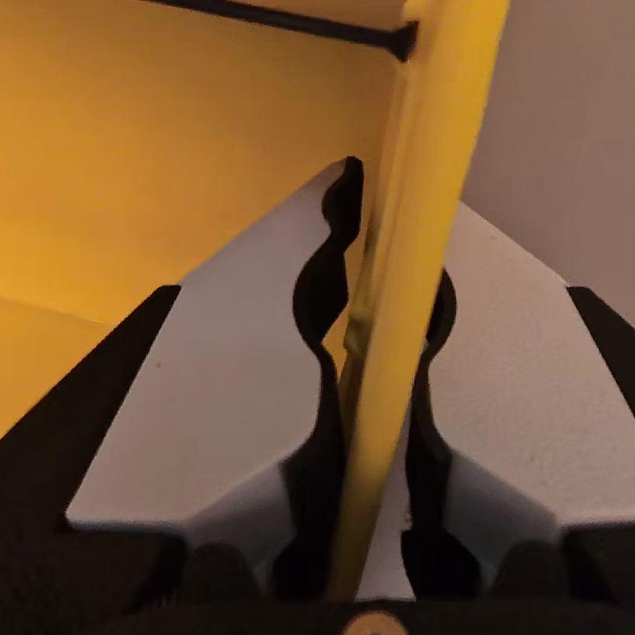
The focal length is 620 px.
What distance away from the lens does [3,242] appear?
21.0cm

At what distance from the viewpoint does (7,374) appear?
0.21 m

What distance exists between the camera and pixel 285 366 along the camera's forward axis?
0.09 meters

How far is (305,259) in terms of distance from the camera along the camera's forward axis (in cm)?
10.3

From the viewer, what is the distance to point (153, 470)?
76 mm

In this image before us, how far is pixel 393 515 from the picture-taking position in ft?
0.81

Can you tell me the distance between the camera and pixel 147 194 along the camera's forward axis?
0.18m
